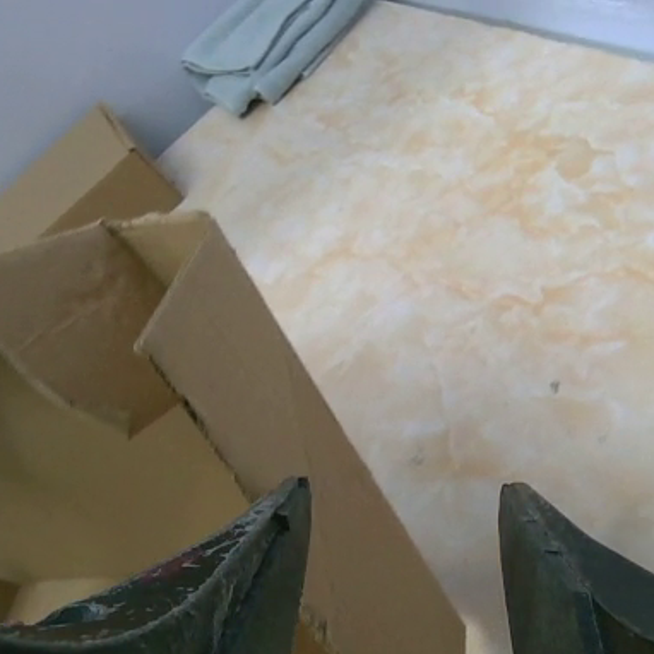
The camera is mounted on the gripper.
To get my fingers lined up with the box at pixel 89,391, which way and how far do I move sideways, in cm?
left 8.8

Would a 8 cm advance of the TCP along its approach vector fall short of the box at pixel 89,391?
No.

